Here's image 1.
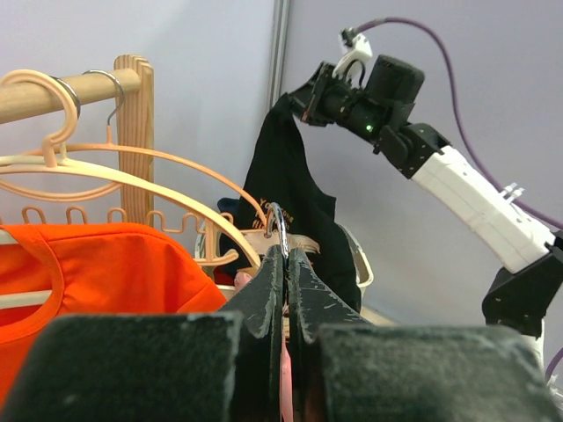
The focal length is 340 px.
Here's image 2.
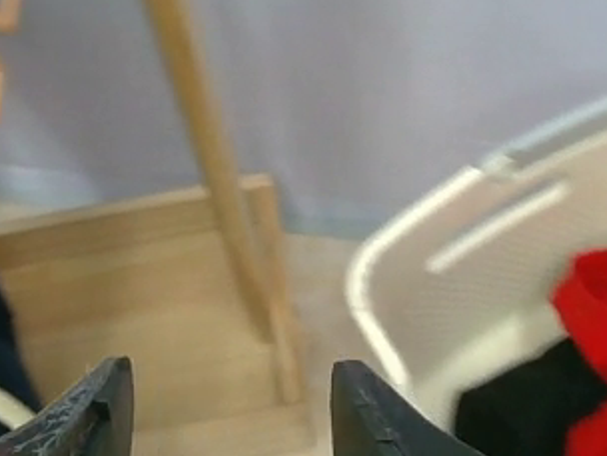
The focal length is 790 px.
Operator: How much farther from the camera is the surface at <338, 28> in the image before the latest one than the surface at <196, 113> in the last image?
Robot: 38.3 cm
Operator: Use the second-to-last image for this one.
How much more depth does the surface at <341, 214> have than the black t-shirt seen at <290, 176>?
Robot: roughly 30.9 cm
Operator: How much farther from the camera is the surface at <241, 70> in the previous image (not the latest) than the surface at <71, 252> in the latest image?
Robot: 13.2 cm
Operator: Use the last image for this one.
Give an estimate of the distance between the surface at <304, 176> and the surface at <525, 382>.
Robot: roughly 27.8 cm
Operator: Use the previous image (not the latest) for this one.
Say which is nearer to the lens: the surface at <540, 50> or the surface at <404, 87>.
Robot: the surface at <404, 87>
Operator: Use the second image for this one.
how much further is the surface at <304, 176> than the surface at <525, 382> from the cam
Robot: roughly 18.4 cm
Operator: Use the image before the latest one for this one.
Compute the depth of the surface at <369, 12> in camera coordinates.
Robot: roughly 73.7 cm
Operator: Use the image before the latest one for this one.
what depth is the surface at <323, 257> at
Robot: roughly 63.3 cm
